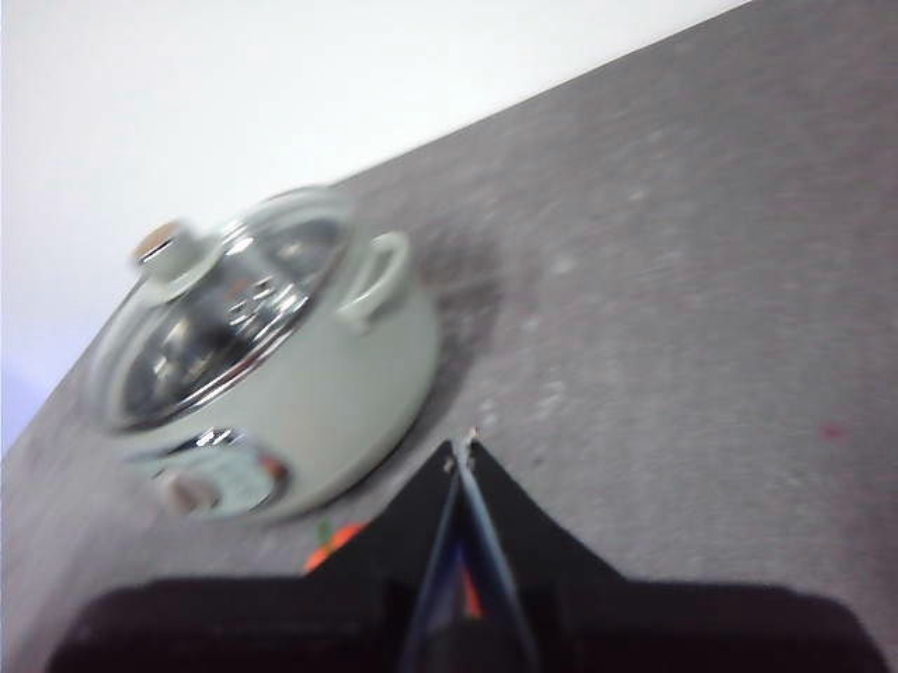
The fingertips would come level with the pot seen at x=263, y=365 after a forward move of 22.0 cm.
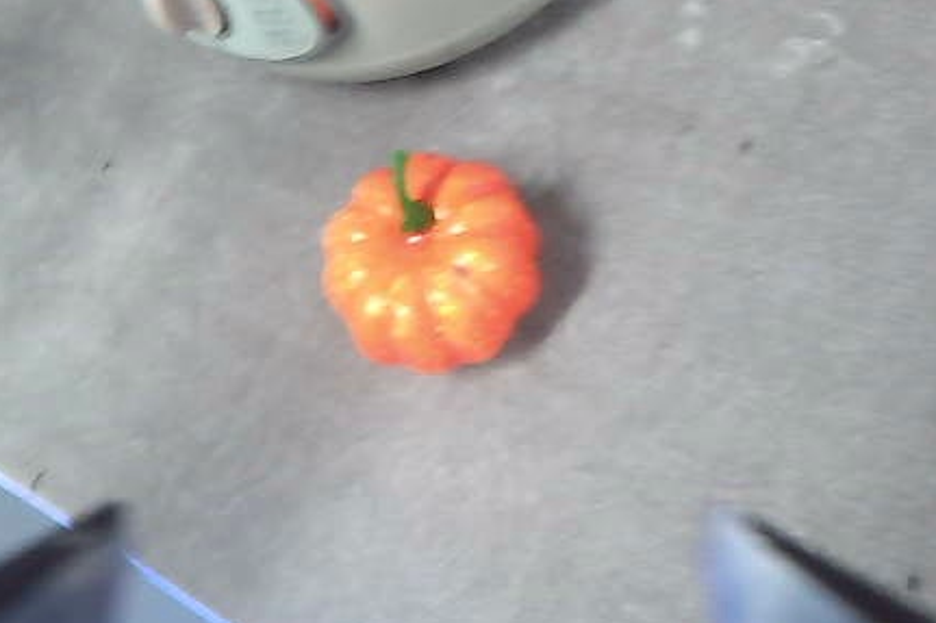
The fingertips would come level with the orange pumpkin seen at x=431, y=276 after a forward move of 21.2 cm.
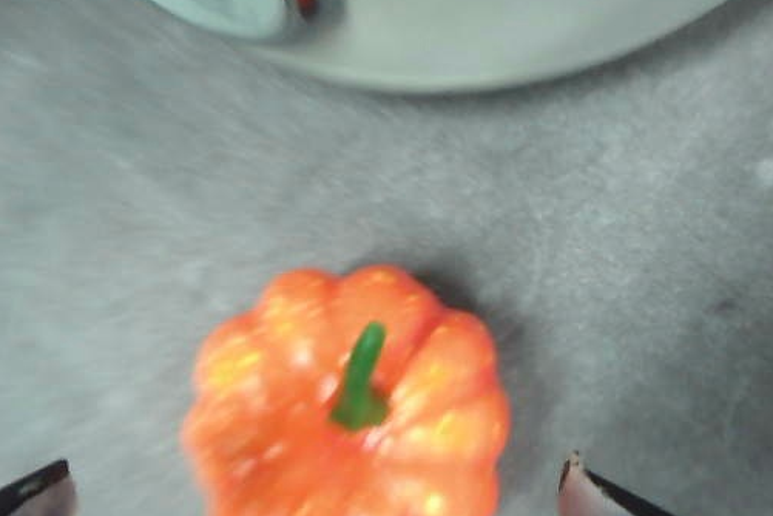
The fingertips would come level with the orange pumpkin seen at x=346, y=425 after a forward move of 2.6 cm.
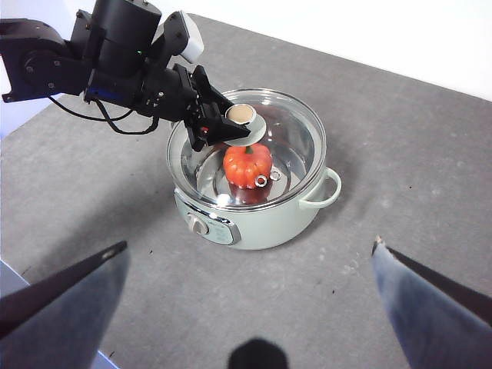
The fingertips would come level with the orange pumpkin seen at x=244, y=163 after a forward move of 39.4 cm.
